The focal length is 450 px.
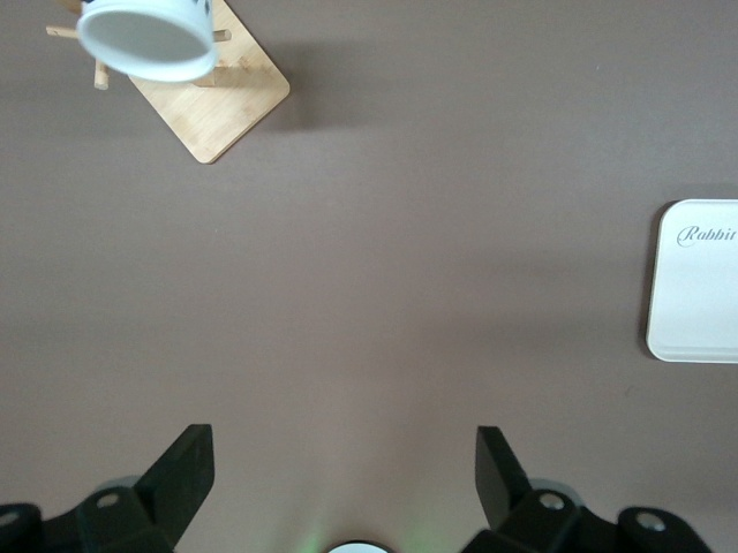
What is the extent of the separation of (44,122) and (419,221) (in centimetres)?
53.4

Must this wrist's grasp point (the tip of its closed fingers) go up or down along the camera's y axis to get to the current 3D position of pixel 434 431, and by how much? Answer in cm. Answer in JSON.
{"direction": "down", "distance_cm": 15.9}

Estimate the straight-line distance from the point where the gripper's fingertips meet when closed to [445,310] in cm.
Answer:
47.5

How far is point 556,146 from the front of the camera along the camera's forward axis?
0.579m

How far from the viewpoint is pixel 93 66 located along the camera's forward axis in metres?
0.595

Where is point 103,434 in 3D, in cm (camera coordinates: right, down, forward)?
(-41.9, 23.9, 68.9)

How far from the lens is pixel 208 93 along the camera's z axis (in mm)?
585

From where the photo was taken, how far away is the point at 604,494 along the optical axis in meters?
0.661

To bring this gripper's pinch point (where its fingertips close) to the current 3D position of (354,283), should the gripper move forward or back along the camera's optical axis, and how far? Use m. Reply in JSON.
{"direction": "forward", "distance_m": 0.462}

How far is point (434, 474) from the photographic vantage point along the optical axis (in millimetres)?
670

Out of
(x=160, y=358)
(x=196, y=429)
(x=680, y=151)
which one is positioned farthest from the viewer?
(x=160, y=358)

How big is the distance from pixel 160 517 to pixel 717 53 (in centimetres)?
73.4

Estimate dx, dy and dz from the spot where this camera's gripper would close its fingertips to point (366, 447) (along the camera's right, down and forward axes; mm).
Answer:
(0, 187, 504)

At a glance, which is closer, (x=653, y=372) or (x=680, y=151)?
(x=680, y=151)

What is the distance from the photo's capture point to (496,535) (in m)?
0.086

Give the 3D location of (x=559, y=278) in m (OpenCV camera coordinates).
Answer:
(0.256, -0.004, 0.609)

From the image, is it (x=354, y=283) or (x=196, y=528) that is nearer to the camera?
(x=354, y=283)

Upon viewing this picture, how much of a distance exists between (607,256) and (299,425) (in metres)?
0.499

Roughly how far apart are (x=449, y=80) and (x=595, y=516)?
565mm

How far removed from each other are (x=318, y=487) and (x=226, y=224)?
0.421 m

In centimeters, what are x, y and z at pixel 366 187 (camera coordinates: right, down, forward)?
(-0.9, -12.7, 60.2)

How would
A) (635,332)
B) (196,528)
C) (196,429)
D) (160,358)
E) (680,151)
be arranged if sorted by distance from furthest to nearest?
(196,528) → (160,358) → (635,332) → (680,151) → (196,429)

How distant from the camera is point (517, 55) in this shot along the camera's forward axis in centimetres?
56.3

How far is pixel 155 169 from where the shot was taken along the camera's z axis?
61.4cm

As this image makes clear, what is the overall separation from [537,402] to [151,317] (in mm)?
575

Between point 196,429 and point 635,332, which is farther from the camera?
point 635,332

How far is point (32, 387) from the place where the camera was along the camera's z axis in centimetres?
68.1
